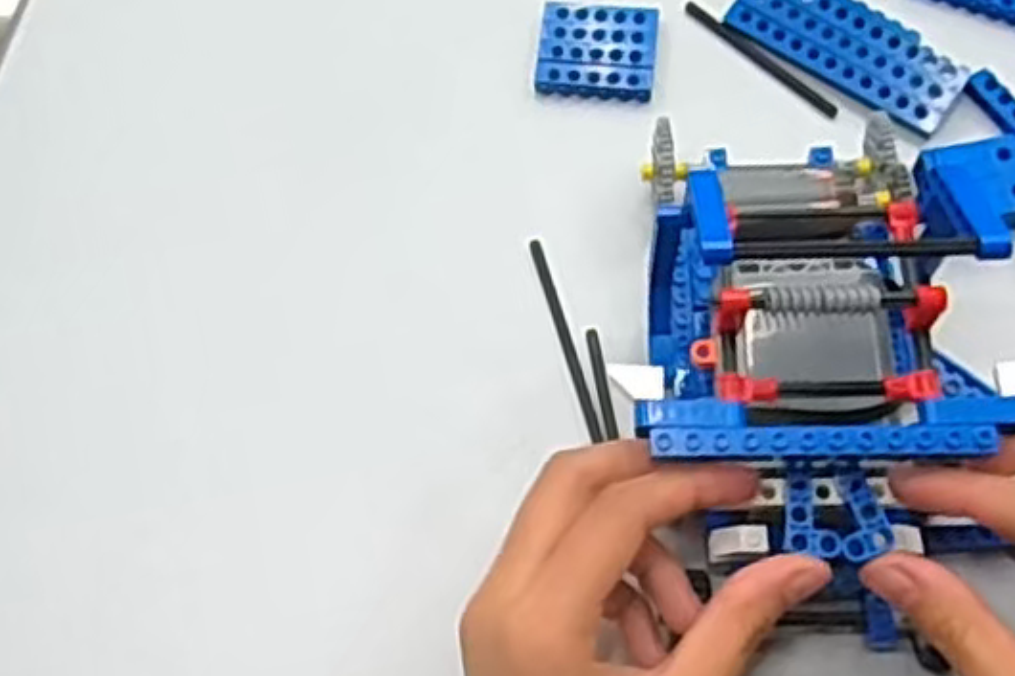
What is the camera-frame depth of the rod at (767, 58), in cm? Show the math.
Edge pixels: (686, 3), (838, 115)
True span across the view ≈ 7.7 cm
Span in pixels = √((838 - 686)² + (115 - 3)²) = 189 px
Focal length ≈ 1170 px
Depth = focal length · true span / span in pixels = 1170 · 7.7 / 189 = 47.7 cm
